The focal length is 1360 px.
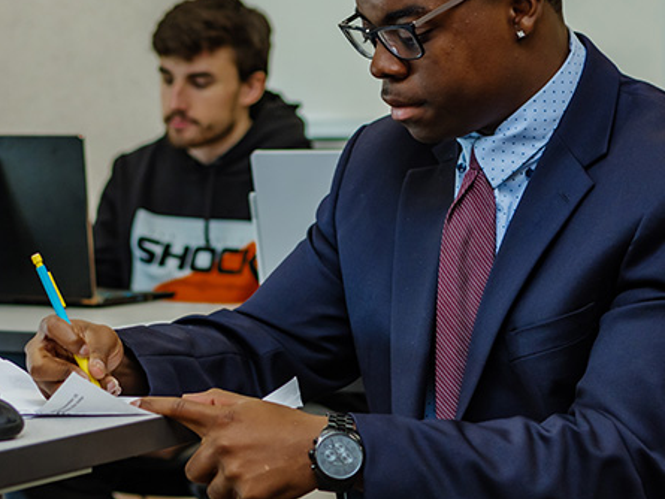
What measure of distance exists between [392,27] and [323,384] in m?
0.44

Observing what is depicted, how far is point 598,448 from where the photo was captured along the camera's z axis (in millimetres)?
1158

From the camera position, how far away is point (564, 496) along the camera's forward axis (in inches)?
45.1

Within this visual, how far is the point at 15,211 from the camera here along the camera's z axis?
2.45m

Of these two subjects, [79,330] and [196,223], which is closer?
[79,330]

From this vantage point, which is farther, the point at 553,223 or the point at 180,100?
the point at 180,100

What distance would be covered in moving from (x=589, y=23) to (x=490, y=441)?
7.83ft

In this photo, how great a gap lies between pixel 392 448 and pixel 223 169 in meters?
1.89

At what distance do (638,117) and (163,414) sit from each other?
1.85 feet

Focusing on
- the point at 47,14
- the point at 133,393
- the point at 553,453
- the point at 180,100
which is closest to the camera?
the point at 553,453

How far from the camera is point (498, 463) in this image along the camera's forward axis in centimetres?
115

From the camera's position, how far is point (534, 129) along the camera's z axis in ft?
4.63

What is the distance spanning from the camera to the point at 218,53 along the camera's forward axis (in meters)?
2.91

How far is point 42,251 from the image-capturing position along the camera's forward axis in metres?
2.45

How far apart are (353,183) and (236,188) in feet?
4.59

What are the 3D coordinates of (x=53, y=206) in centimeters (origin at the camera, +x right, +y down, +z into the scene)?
(-50, -8, 242)

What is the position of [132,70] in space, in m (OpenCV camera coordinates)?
(-0.56, -0.50, 3.78)

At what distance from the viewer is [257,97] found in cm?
301

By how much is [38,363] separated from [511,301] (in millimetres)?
458

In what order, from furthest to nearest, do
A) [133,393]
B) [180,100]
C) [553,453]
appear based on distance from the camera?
1. [180,100]
2. [133,393]
3. [553,453]

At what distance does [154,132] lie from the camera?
12.3 ft

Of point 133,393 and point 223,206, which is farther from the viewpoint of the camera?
point 223,206

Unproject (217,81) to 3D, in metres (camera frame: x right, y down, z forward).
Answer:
(-0.25, -0.36, 2.92)
